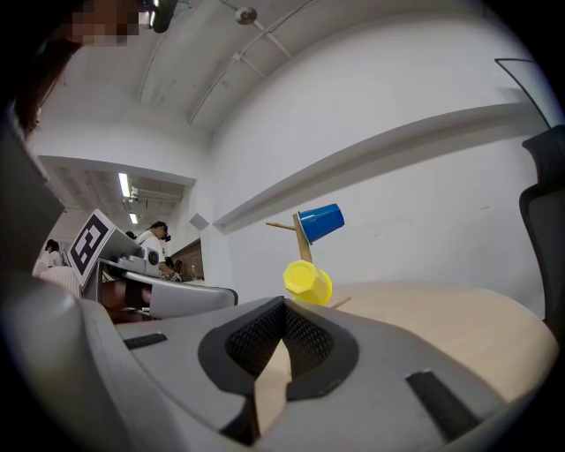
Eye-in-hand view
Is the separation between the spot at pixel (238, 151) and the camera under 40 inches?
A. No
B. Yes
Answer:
A. No
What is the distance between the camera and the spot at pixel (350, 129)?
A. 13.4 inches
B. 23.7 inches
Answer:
B. 23.7 inches
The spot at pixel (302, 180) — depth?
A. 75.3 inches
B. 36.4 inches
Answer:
B. 36.4 inches
